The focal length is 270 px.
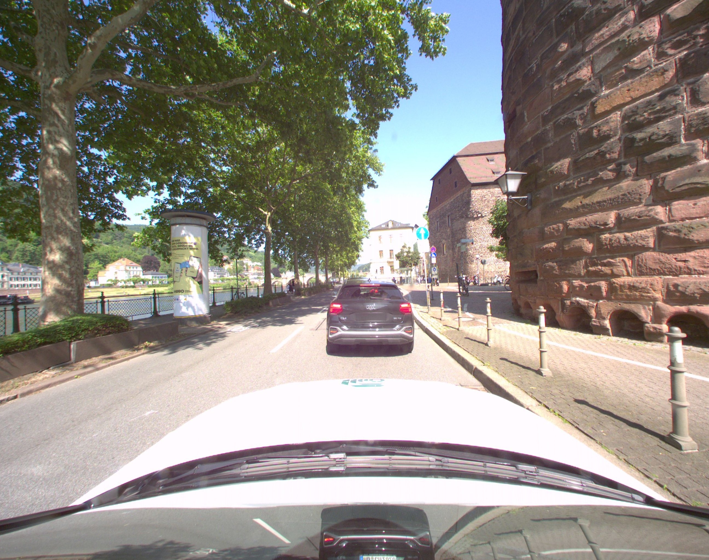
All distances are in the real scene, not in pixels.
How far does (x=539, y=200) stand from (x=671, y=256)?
2576 mm

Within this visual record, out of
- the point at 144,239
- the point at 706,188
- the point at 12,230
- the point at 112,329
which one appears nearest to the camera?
the point at 706,188

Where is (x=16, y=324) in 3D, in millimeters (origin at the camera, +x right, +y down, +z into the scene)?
(-9848, 1317, 7616)

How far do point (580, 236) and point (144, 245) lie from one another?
2360 cm

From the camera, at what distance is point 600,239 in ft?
16.6

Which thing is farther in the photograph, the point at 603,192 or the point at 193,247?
the point at 193,247

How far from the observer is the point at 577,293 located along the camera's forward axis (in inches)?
218

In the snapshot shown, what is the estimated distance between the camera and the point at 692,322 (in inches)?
176

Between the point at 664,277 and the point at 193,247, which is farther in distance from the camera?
the point at 193,247

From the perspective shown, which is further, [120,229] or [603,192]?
[120,229]

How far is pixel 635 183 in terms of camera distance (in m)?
4.62

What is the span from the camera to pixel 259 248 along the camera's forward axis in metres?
28.5

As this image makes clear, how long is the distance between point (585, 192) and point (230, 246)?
2358 centimetres

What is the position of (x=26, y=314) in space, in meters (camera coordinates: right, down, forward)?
(-9.98, 1.08, 7.96)

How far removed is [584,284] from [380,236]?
64.8 metres

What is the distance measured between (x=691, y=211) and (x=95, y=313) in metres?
11.8

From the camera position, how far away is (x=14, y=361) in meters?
4.47

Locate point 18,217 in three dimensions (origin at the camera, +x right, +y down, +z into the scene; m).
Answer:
(-13.16, -2.31, 10.24)

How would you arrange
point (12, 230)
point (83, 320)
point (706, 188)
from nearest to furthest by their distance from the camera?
1. point (706, 188)
2. point (83, 320)
3. point (12, 230)

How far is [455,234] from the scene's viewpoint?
43.7 metres

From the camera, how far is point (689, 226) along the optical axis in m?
4.12

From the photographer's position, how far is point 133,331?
6.72m

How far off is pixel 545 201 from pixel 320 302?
46.2 ft
